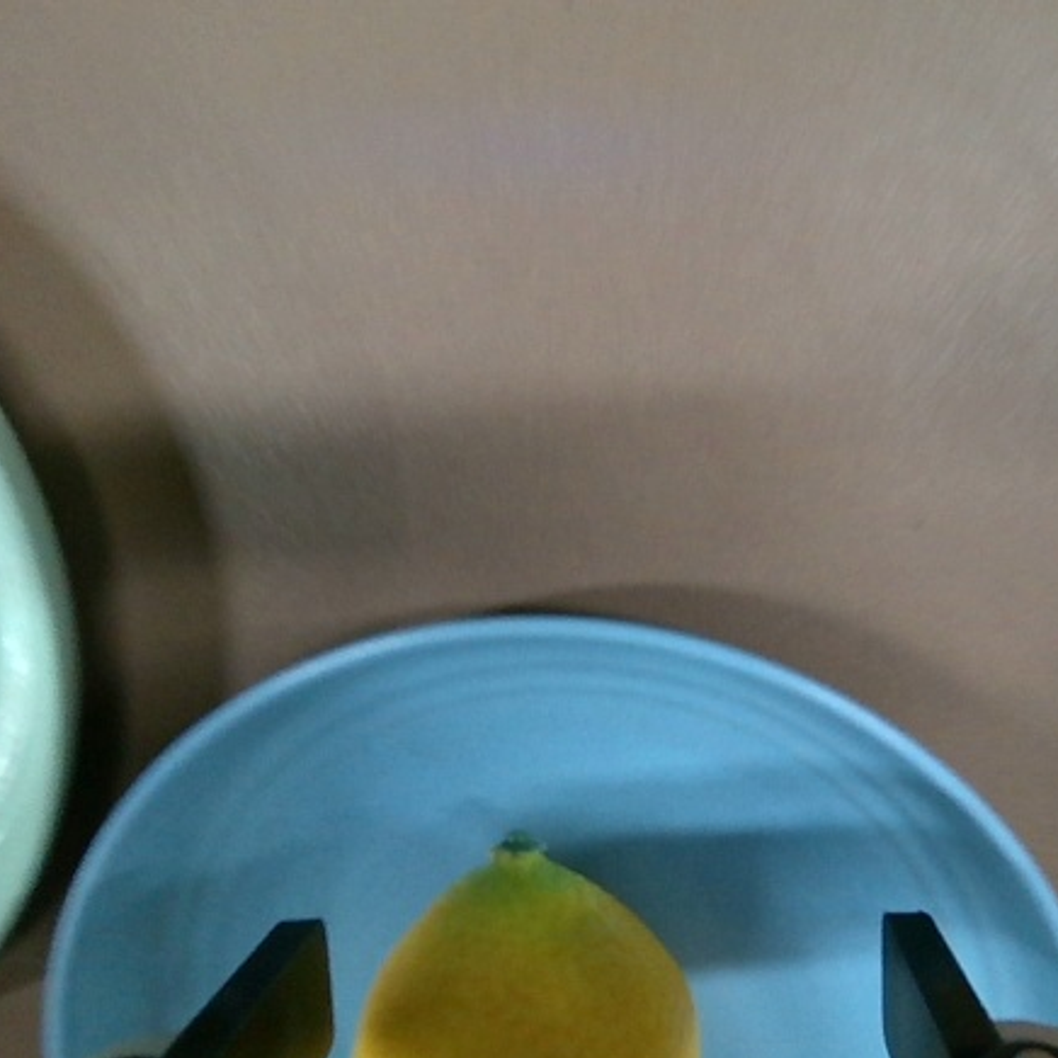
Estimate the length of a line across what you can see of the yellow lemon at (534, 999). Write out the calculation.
Real size ~ 5.2 cm
Opposite edges: (370, 999), (692, 999)
Apparent size = 692 - 370 = 322 px
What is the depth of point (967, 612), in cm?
17.2
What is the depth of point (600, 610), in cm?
17.5
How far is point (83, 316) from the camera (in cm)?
16.9
